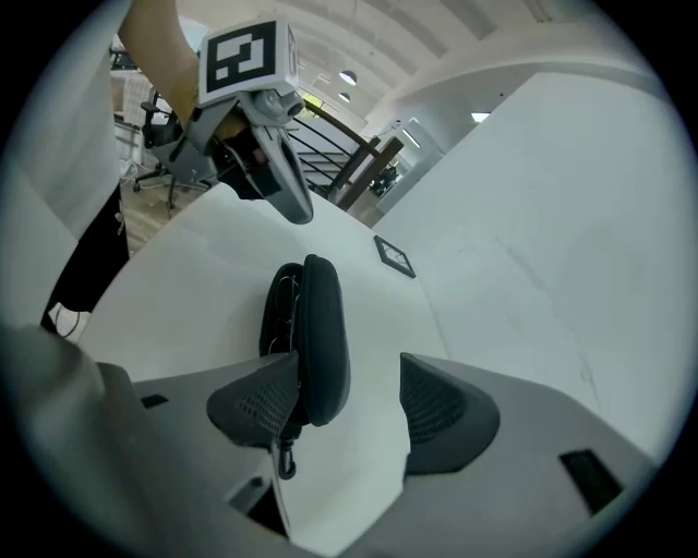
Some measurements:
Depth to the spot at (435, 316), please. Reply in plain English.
The range from the camera to the spot at (435, 316) is 44.7 cm.

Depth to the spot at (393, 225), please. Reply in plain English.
The range from the camera to the spot at (393, 225) is 82.9 cm.

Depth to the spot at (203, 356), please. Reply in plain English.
The range from the camera to the spot at (203, 356) is 10.9 cm.

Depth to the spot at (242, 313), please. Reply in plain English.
The range from the camera to the spot at (242, 313) is 15.7 cm.

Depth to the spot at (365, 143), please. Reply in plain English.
The range from the camera to the spot at (365, 143) is 153.3 cm.

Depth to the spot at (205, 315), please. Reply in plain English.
The range from the camera to the spot at (205, 315) is 13.0 cm.

